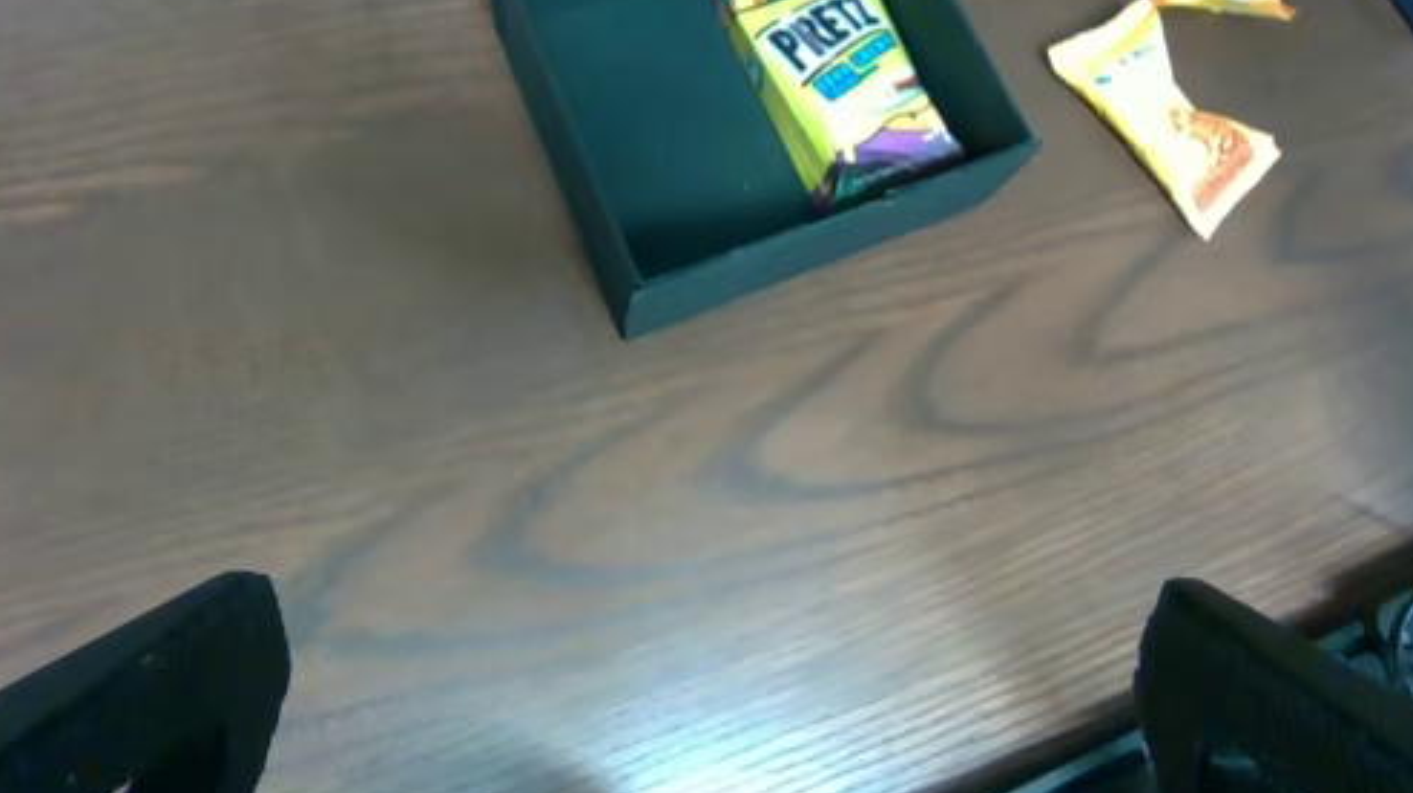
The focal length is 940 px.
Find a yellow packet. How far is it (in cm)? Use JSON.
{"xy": [1204, 153], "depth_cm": 49.7}
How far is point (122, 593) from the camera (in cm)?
39.3
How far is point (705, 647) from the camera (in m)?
0.414
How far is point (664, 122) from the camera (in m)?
0.485
